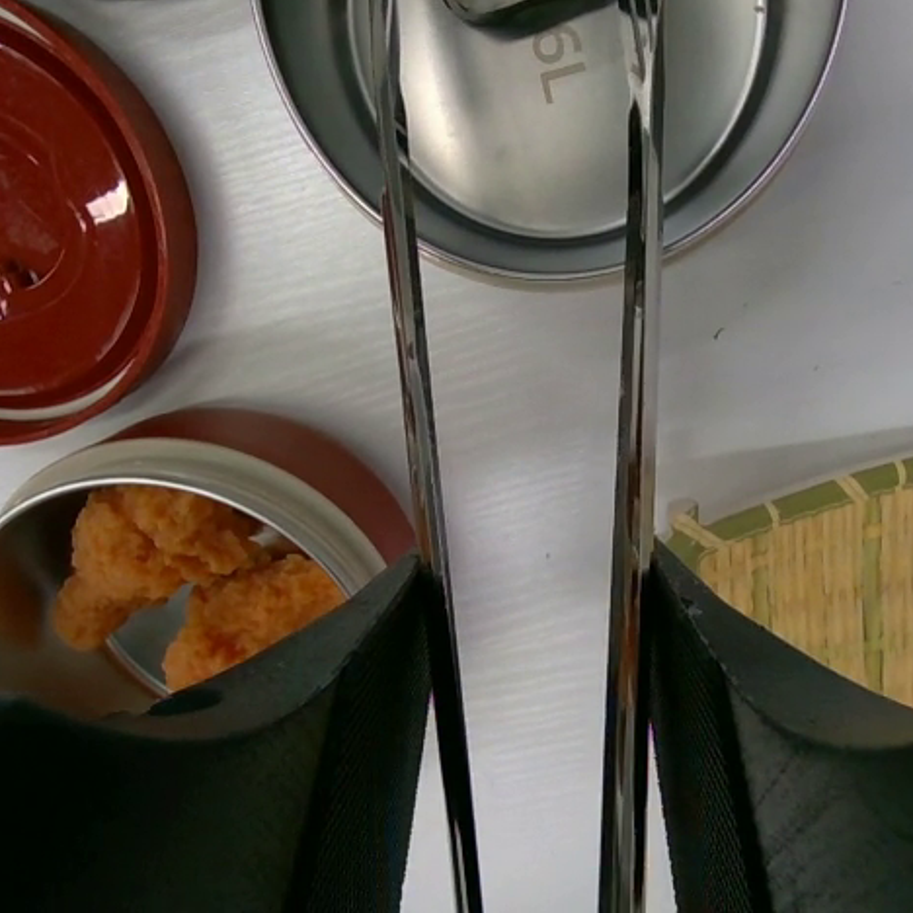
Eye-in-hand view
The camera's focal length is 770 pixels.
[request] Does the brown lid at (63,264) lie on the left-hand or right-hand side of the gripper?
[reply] Left.
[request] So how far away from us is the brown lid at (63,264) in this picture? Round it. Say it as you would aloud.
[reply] Twenty centimetres.
